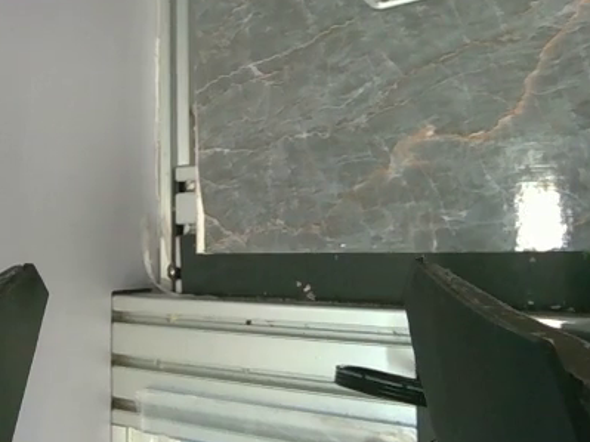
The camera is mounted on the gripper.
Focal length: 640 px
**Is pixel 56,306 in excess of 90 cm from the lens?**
no

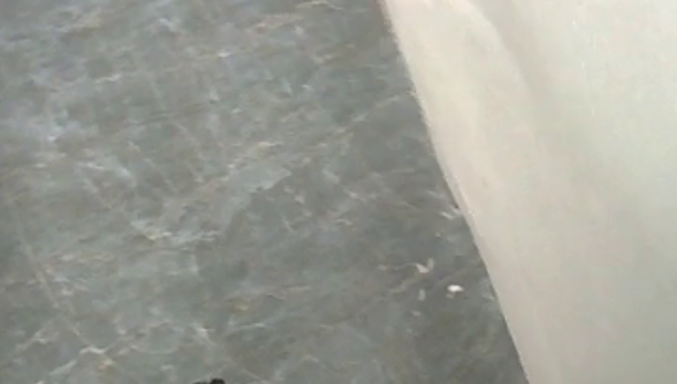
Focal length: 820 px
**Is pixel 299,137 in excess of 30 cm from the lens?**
yes

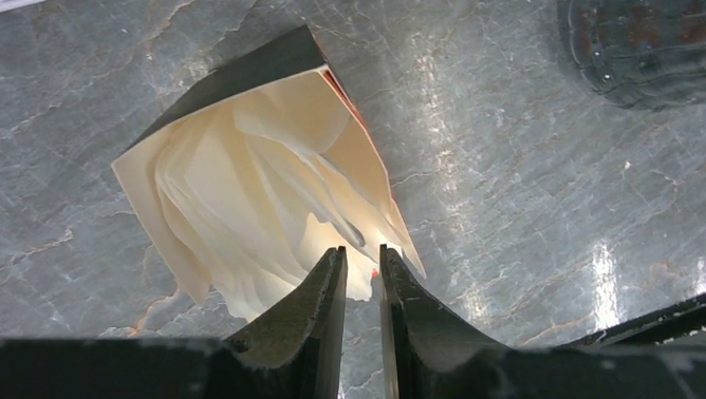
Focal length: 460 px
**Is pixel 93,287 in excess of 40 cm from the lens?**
no

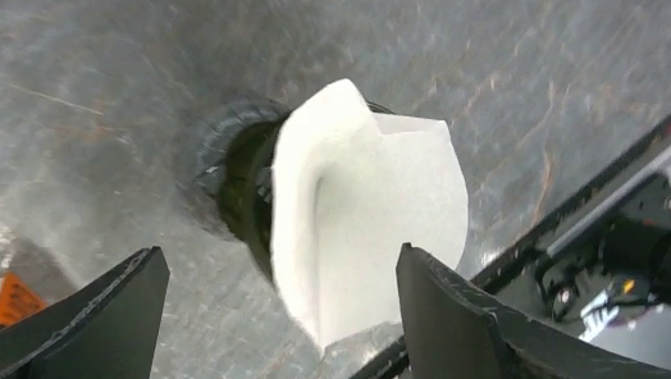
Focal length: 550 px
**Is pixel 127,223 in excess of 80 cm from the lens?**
no

